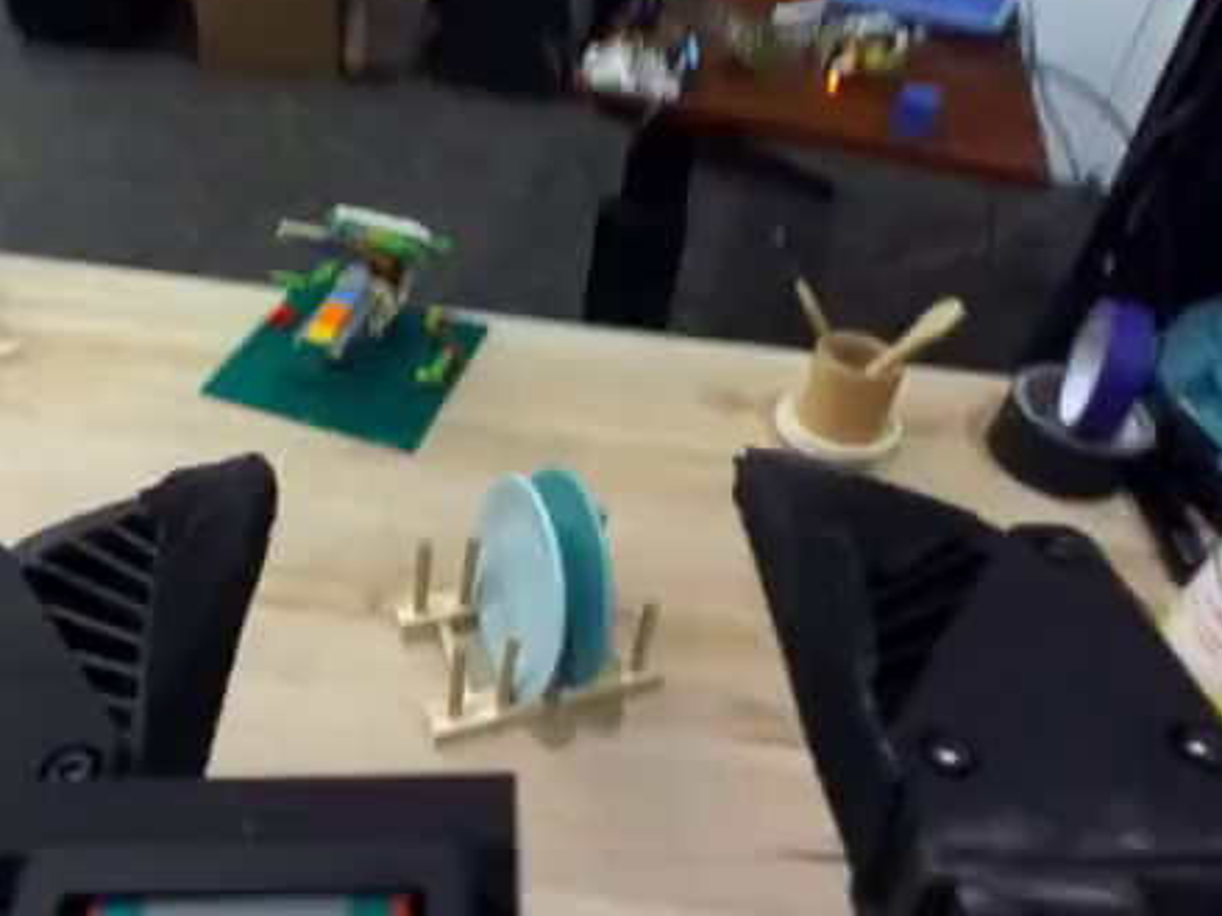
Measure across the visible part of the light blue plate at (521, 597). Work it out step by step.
Physical size ≈ 10.9 cm
Edge pixels: (510, 477), (530, 699)
Size in the image = √((530 - 510)² + (699 - 477)²) = 223 px
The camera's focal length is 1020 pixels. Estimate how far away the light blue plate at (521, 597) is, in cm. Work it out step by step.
Depth = focal length · physical size / size in the image = 1020 · 10.9 / 223 = 49.9 cm
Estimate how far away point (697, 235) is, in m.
2.667
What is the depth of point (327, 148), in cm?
292.6
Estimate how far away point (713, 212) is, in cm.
276.7
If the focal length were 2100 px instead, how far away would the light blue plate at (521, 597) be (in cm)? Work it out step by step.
Depth = focal length · physical size / size in the image = 2100 · 10.9 / 223 = 102.6 cm
